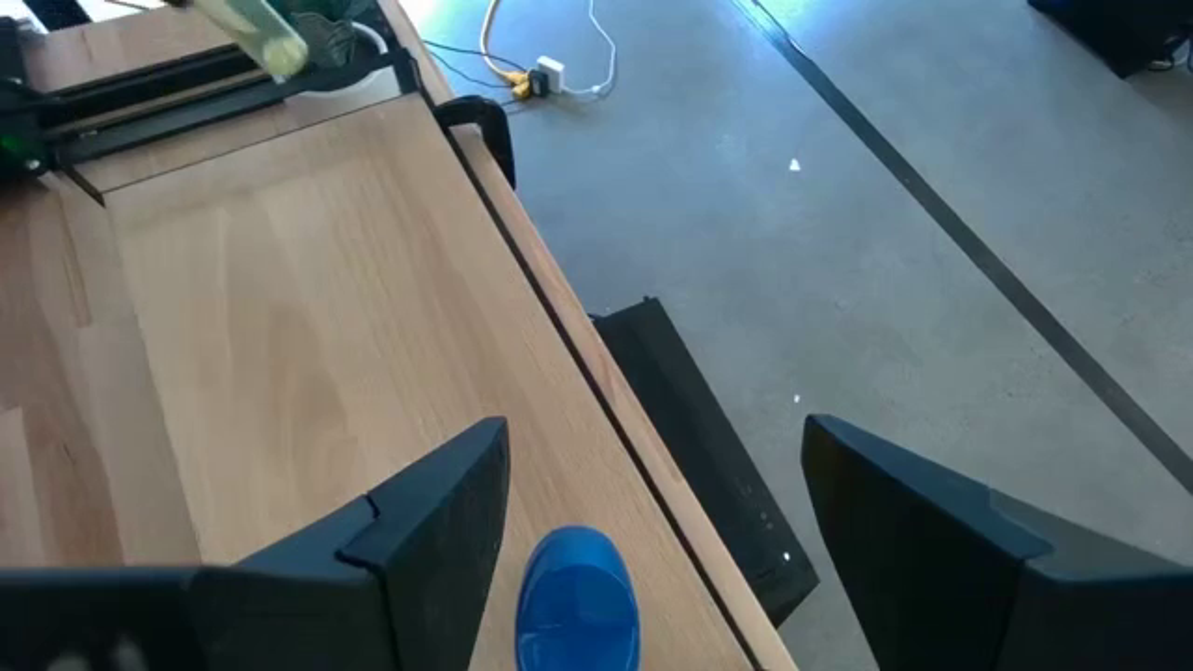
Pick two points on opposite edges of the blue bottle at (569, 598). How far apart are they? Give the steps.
Real size ≈ 3.8 cm
Endpoints: (519, 598), (634, 598)
Size in pixels = 634 - 519 = 115 px
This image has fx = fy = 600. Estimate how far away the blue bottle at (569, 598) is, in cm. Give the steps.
Distance from the camera = focal length × real size / size in pixels = 600 × 3.8 / 115 = 19.8 cm
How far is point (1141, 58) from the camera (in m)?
2.012
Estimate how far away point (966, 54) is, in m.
2.066
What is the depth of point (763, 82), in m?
1.917
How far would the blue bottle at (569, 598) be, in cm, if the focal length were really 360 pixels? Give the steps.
Distance from the camera = focal length × real size / size in pixels = 360 × 3.8 / 115 = 11.9 cm
